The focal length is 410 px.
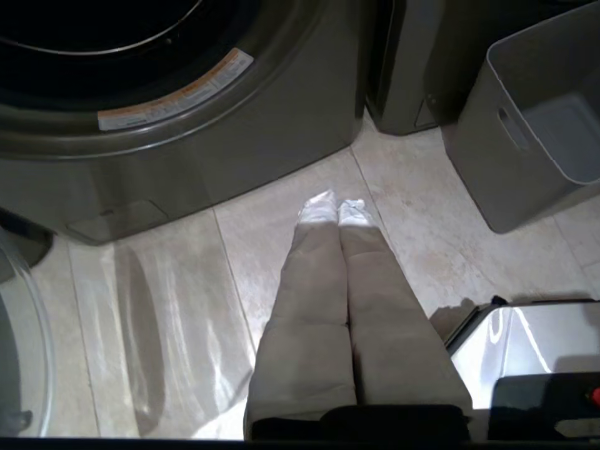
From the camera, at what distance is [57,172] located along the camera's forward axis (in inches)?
22.98

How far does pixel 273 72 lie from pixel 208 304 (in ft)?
1.54

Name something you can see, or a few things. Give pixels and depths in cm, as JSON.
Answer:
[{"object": "grey plastic laundry basket", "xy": [479, 169], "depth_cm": 77.3}, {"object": "pale floor tiles", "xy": [167, 312], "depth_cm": 82.0}]

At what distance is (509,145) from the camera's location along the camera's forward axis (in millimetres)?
642

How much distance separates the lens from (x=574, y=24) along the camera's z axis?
0.65 m

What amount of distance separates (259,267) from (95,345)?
1.194 feet

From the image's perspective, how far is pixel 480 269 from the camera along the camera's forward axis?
0.81 meters

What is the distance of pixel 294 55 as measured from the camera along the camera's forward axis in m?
0.57

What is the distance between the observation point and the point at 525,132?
58.7cm

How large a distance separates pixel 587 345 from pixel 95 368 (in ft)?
2.75

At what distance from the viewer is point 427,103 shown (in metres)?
0.81

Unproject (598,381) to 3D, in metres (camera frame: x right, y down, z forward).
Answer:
(0.382, 0.201, 0.518)

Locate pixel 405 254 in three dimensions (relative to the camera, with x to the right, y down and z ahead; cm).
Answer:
(21.0, 6.0, 82.3)

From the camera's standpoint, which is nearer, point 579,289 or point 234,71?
point 234,71

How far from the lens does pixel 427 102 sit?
2.641 feet

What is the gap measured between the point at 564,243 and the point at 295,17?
67.6 centimetres

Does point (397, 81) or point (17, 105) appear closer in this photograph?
point (17, 105)
